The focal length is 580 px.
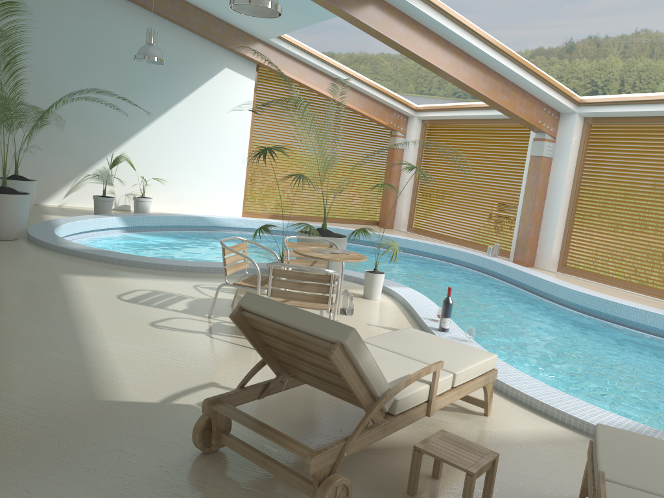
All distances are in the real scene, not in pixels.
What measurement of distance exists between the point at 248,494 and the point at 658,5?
18.6 meters

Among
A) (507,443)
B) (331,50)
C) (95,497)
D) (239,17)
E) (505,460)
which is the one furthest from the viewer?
(331,50)

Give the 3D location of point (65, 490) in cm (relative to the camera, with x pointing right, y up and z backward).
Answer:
(-117, -106, -252)

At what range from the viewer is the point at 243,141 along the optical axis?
1371 centimetres

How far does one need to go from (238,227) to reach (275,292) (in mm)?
8755

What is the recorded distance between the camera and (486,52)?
9530 millimetres

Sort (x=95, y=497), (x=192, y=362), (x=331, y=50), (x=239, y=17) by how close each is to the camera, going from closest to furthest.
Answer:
(x=95, y=497) → (x=192, y=362) → (x=239, y=17) → (x=331, y=50)

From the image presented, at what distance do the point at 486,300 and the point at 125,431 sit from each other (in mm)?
6887

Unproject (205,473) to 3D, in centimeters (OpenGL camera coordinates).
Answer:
(-61, -109, -278)

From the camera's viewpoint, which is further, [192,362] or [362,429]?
[192,362]

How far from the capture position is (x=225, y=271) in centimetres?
528

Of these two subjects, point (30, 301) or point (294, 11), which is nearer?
point (30, 301)

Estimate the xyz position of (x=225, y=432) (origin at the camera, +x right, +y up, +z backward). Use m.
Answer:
(-0.54, -0.93, -2.92)

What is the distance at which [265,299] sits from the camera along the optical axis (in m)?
2.80

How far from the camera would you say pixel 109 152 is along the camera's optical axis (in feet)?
40.5

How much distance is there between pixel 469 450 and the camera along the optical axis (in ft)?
9.18

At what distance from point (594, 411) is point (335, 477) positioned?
236 centimetres

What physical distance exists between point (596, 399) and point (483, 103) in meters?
9.14

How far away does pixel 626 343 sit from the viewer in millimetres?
7378

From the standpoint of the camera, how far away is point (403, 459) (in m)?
3.16

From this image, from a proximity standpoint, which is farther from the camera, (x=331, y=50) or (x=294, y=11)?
(x=331, y=50)

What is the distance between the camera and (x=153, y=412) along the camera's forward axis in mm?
3346

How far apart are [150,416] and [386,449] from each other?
1.36m
